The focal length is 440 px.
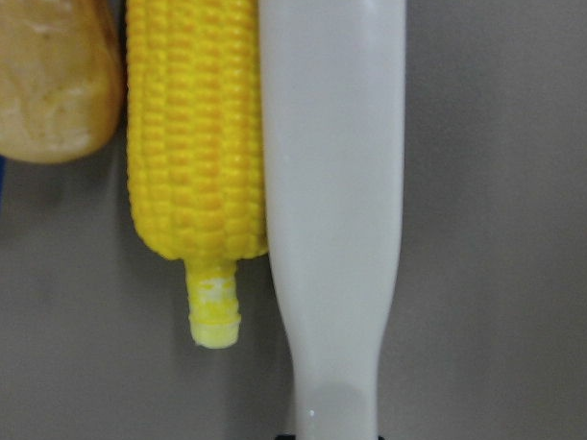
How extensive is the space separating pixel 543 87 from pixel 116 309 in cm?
18.6

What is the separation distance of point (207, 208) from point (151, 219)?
0.018 m

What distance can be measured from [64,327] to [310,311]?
0.109m

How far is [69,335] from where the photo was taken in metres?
0.175

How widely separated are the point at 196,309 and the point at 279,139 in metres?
0.063

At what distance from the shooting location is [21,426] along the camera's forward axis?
0.586 feet

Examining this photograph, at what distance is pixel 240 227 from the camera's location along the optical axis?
0.434ft

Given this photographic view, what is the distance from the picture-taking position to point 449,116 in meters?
0.169

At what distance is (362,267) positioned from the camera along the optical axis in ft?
0.396

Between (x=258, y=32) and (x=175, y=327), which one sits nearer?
(x=258, y=32)

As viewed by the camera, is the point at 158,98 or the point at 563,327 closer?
the point at 158,98

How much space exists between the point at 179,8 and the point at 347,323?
10.1 centimetres

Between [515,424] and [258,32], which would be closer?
[258,32]

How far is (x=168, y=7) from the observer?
0.127m

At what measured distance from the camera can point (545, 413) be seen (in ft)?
0.614

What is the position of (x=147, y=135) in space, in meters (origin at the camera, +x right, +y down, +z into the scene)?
(-0.043, -0.025, 0.131)

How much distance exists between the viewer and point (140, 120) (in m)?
0.133

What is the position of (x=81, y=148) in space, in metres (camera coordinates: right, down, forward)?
(-0.071, -0.024, 0.149)

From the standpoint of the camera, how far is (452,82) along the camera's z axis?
16.8cm

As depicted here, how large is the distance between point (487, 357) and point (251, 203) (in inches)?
4.82

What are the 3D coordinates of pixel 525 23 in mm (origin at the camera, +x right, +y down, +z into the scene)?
(87, -74, 166)
